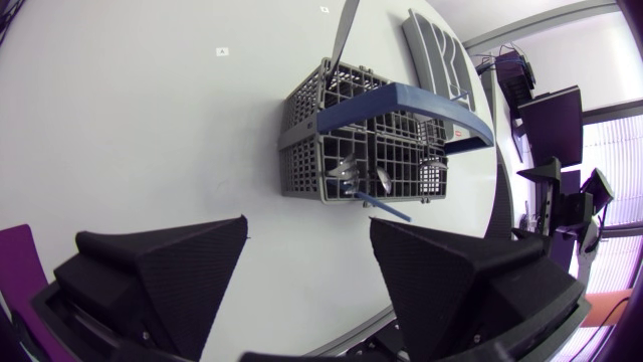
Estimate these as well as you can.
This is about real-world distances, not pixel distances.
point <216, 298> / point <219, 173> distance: 220 mm
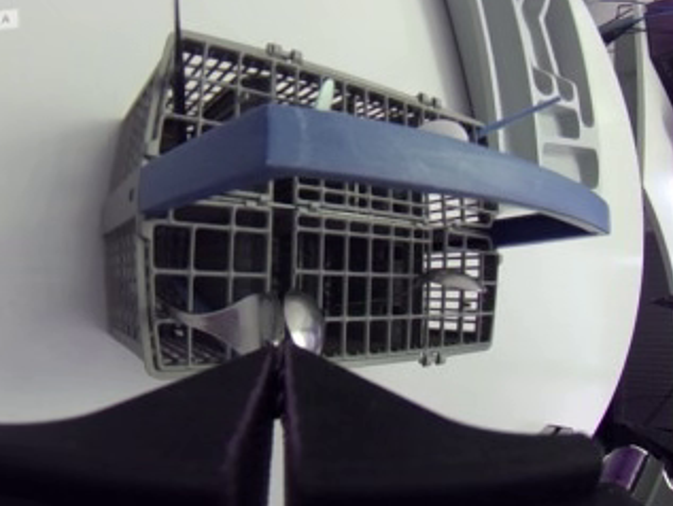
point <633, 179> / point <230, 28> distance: 839 mm
